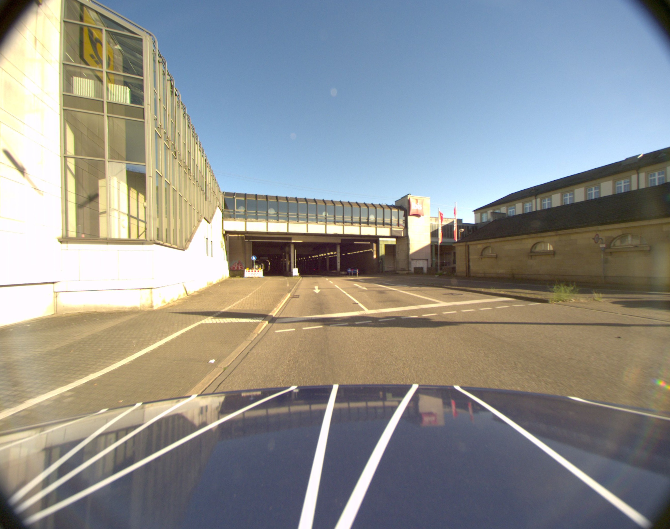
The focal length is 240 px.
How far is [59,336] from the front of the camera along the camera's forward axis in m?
5.38

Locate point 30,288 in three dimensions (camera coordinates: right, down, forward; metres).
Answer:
(-8.49, 0.60, 6.53)

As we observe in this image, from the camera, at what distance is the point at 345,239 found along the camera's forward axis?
39658 millimetres

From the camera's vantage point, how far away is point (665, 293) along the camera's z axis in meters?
11.3

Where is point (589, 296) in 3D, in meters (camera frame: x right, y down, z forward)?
(11.17, 1.30, 10.39)

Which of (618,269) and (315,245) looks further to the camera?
(315,245)

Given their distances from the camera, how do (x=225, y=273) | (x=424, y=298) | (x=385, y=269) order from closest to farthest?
(x=424, y=298)
(x=225, y=273)
(x=385, y=269)

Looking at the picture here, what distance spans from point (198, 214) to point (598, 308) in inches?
757

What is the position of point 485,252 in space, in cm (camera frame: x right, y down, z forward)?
(1641, -157, 2582)

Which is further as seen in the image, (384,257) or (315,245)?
(315,245)

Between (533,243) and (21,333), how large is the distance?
1036 inches

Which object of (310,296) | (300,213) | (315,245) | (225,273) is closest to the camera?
(310,296)

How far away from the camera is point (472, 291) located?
12059mm

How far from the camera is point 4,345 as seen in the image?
476cm

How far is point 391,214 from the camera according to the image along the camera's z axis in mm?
33335

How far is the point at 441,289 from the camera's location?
557 inches

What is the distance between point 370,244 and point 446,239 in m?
15.4

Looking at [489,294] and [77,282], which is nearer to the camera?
[77,282]

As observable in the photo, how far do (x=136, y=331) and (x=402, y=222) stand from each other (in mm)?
32472

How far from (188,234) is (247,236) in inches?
901

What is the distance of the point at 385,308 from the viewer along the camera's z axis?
8763 mm

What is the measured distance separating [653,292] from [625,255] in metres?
3.10

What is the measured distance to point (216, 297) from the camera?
12.5m
